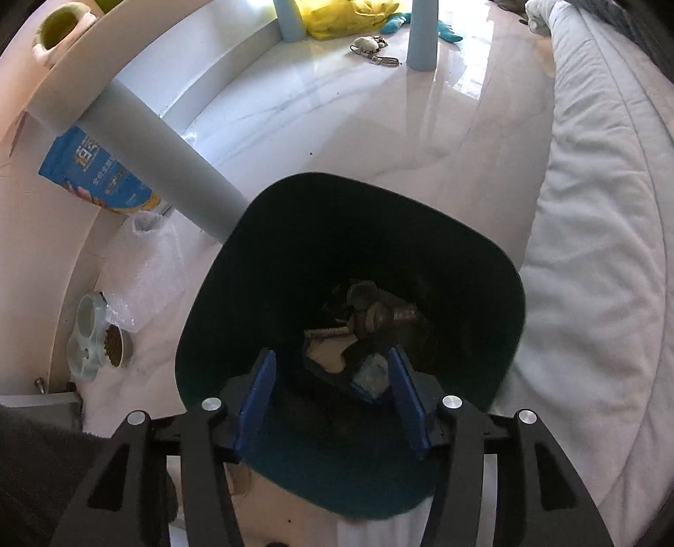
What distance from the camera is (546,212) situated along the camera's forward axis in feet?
0.718

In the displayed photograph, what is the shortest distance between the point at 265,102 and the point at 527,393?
2.513 feet

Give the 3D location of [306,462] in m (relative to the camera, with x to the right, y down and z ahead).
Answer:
(-0.026, 0.163, 0.189)

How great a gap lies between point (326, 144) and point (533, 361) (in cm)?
53.5

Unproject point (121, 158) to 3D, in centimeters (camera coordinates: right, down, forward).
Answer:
(-17.1, -9.4, 14.7)

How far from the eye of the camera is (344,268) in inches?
15.84

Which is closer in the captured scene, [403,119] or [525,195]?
[525,195]

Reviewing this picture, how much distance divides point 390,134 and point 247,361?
50.9 centimetres

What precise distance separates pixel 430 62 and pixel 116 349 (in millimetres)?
1108

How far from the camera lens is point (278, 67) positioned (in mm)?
617

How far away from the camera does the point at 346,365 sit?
1.322ft

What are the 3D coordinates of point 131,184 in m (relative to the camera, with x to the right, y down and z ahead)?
(-0.433, -0.193, 0.422)

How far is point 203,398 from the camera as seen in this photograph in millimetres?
186

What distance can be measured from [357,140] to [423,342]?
1.374ft

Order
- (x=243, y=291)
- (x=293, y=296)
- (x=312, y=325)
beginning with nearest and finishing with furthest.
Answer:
(x=243, y=291)
(x=293, y=296)
(x=312, y=325)

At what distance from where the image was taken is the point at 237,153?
55.6cm

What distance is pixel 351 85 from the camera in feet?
1.843

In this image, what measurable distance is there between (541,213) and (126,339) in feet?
2.655

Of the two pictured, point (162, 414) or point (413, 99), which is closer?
point (162, 414)

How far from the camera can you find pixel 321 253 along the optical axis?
0.322 m

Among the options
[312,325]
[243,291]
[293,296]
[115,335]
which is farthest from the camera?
[115,335]

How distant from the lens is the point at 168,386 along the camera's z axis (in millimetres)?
459
